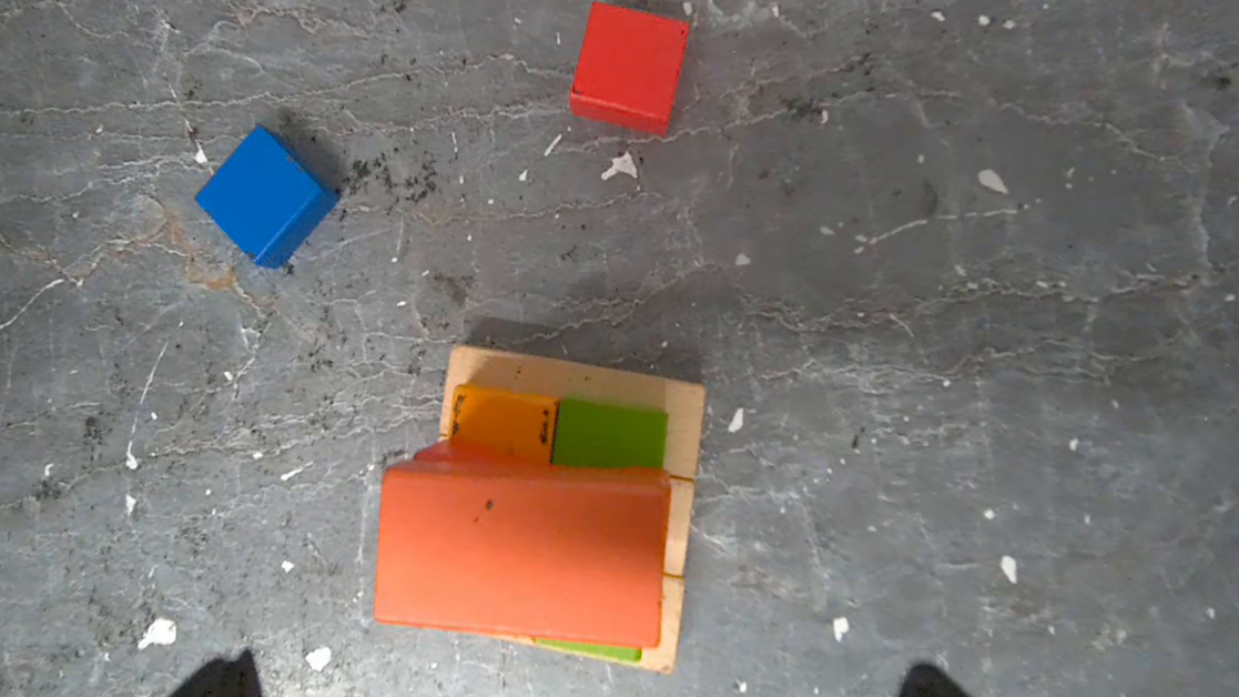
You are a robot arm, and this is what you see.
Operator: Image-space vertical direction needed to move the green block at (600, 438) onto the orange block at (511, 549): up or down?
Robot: down
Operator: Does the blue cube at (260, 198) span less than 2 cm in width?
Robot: no
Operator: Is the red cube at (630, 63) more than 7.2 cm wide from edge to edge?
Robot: no
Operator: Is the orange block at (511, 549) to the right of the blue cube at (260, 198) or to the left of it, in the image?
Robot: right
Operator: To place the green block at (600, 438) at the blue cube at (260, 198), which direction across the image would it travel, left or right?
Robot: left
